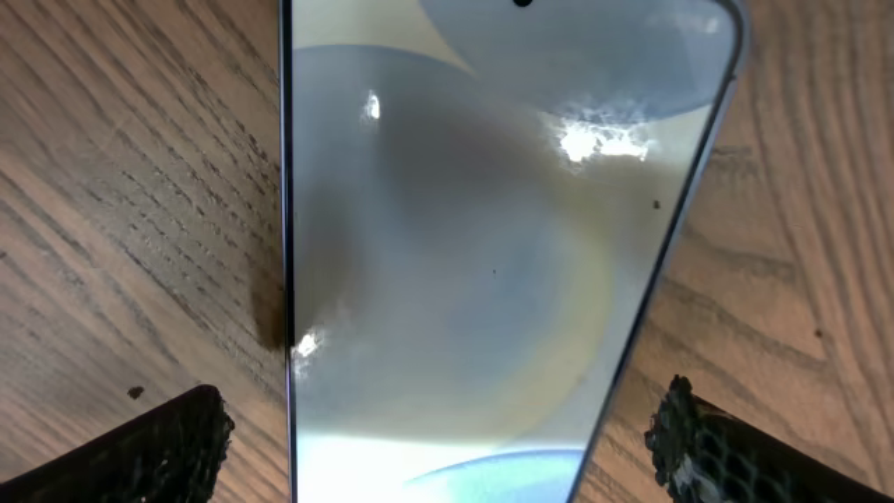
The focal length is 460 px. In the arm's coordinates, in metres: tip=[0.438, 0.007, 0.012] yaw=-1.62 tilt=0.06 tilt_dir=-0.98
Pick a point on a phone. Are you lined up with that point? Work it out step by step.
Phone: pixel (500, 123)
Where the gripper would land: (441, 375)
Error right in the picture ≈ 0.011 m
Error up in the picture ≈ 0.058 m
Picture right, in the arm's axes = (cos(yaw), sin(yaw)) = (cos(-1.62), sin(-1.62)) = (-0.049, -0.999)
Picture up, in the arm's axes = (-sin(yaw), cos(yaw)) = (0.999, -0.049)
Move = error right × picture right + error up × picture up = 0.011 × (-0.049, -0.999) + 0.058 × (0.999, -0.049) = (0.057, -0.014) m
Goal = tip + move = (0.438, 0.007) + (0.057, -0.014) = (0.495, -0.007) m
Length of the move = √(0.057² + (-0.014)²) = 0.059 m
Lined up (within 0.02 m)? 0.059 ≥ 0.02, so no
